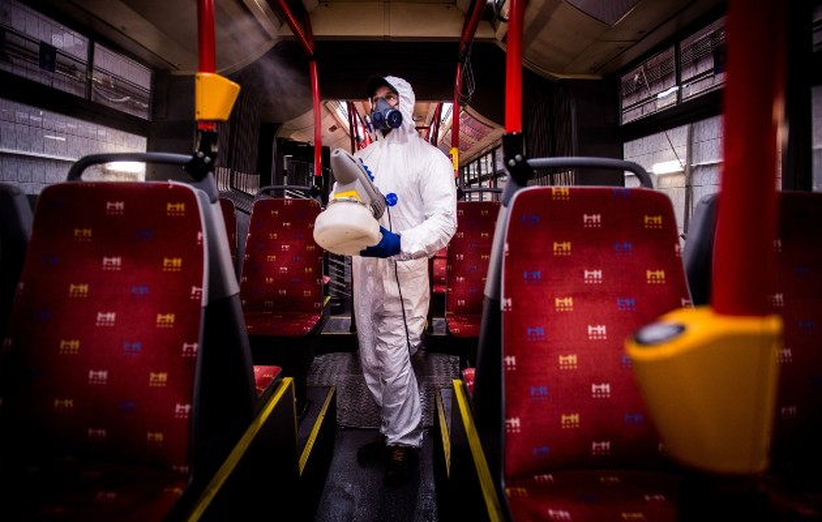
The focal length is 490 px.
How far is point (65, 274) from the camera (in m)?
1.104
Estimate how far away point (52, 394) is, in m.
1.076
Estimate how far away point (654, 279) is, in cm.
108.3
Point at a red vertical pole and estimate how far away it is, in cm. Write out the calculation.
Pixel: (316, 118)
Endpoints: (313, 59), (319, 176)
Apparent size = sqrt((319 - 313)^2 + (176 - 59)^2) = 117 px
Real size ≈ 58.9 cm
Depth = focal length * real size / apparent size = 490 * 58.9 / 117 = 246.7 cm
